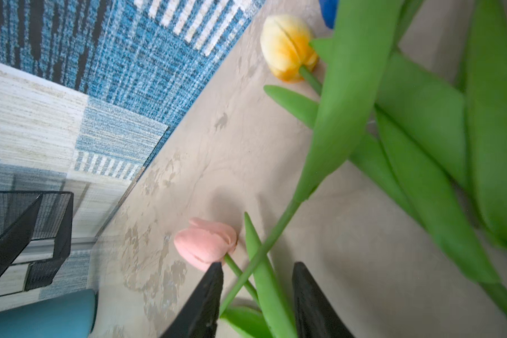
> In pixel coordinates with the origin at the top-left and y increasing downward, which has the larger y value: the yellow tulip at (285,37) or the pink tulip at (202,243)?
The pink tulip.
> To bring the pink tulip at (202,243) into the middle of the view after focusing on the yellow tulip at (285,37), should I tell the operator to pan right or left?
Left.
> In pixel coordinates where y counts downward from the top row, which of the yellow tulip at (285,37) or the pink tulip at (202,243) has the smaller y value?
The yellow tulip.
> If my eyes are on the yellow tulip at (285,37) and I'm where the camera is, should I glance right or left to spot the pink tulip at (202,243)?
Left.
